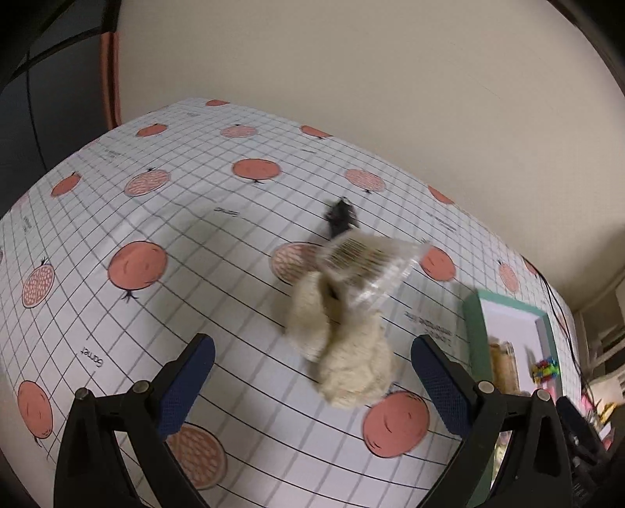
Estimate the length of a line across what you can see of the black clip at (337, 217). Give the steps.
True size ≈ 3.6 cm
Edge pixels: (327, 222), (355, 210)
Apparent size = √((355 − 327)² + (222 − 210)²) = 30 px
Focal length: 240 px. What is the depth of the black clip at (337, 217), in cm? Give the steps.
Depth = focal length × true size / apparent size = 240 × 3.6 / 30 = 28.8 cm
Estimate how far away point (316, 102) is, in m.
0.435
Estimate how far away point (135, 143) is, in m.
0.318
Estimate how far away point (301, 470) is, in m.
0.133
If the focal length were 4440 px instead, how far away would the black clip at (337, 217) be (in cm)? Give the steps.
Depth = focal length × true size / apparent size = 4440 × 3.6 / 30 = 532.8 cm
